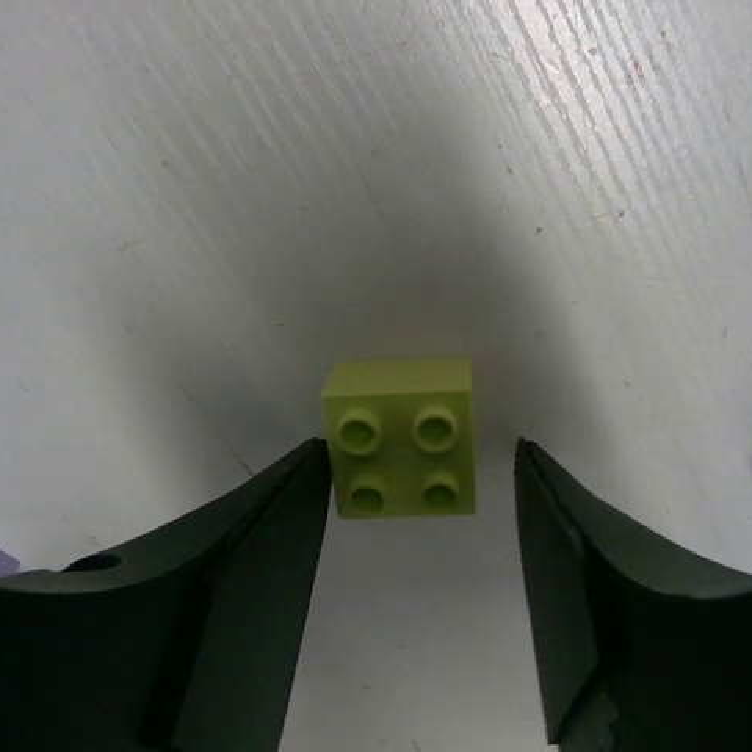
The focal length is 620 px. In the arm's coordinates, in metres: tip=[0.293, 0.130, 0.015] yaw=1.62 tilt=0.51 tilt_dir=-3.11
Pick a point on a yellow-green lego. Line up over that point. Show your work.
Yellow-green lego: pixel (400, 415)
Going straight down, the gripper lands at: (420, 453)
Gap right in the image ≈ -0.004 m
Gap up in the image ≈ 0.017 m
Image right, in the arm's axes = (cos(yaw), sin(yaw)) = (cos(1.62), sin(1.62)) = (-0.049, 0.999)
Image up, in the arm's axes = (-sin(yaw), cos(yaw)) = (-0.999, -0.049)
Move = gap right · image right + gap up · image up = -0.004 · (-0.049, 0.999) + 0.017 · (-0.999, -0.049) = (-0.017, -0.005) m
Target = tip + move = (0.293, 0.130) + (-0.017, -0.005) = (0.276, 0.125) m
Distance to move = √((-0.017)² + (-0.005)²) = 0.018 m
Lined up before the move (within 0.02 m)? 0.018 < 0.02, so yes
